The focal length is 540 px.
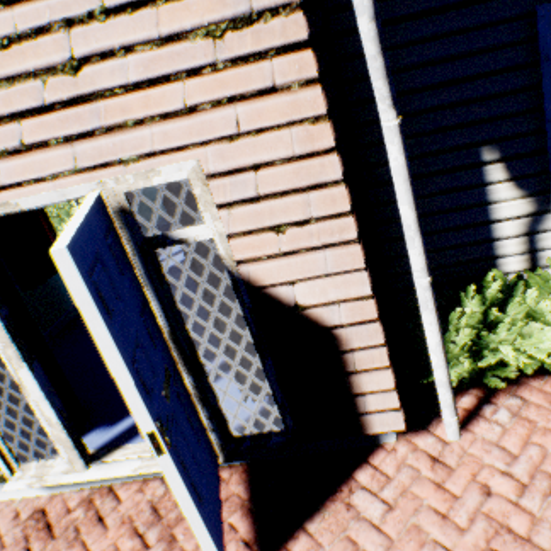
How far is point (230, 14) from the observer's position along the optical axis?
2.88 metres

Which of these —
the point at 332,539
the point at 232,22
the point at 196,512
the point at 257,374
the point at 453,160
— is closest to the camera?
the point at 232,22

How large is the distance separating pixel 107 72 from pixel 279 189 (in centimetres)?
114

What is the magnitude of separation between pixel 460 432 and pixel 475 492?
19.8 inches

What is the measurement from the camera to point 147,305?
3.75 m

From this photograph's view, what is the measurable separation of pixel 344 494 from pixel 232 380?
5.66ft

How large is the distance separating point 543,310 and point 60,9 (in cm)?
379

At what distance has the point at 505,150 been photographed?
397cm

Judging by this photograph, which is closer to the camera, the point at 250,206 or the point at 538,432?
the point at 250,206

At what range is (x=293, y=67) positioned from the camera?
293 centimetres

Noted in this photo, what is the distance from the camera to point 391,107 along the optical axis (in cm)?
293

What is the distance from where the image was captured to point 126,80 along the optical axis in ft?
10.4

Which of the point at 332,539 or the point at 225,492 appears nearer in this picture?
the point at 332,539

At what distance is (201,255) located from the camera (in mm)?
4069

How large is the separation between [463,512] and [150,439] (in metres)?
2.01

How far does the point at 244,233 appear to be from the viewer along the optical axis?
3.47 metres

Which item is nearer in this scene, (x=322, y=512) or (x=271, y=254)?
(x=271, y=254)

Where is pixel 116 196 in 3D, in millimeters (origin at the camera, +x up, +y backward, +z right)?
(496, -3509, -945)

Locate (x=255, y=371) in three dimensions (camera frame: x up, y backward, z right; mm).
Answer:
(-767, -4505, -123)

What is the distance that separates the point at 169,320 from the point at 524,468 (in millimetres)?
2614

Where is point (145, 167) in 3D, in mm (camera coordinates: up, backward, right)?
(657, -3392, -751)

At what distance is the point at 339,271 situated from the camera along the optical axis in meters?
3.46

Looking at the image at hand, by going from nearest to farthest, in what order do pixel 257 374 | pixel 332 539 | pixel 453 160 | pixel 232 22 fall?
pixel 232 22, pixel 332 539, pixel 453 160, pixel 257 374
